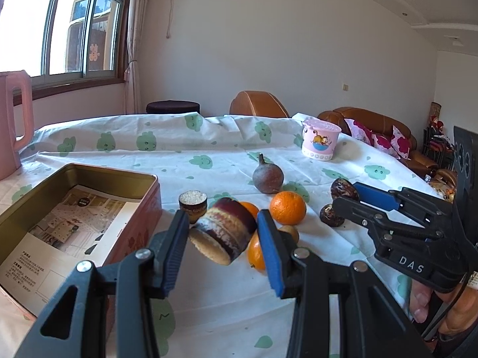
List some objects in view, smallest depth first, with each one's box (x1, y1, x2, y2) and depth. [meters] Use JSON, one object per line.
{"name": "orange fruit", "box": [247, 232, 266, 270], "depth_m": 0.166}
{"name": "orange fruit", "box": [269, 191, 306, 226], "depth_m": 0.226}
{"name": "pink plastic cup", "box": [302, 118, 341, 161], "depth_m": 0.439}
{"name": "brown leather chair", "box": [230, 91, 290, 118], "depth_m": 1.453}
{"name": "pink floral pillow", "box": [372, 133, 400, 159], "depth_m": 1.953}
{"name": "pink floral pillow", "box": [345, 119, 374, 146], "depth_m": 1.962}

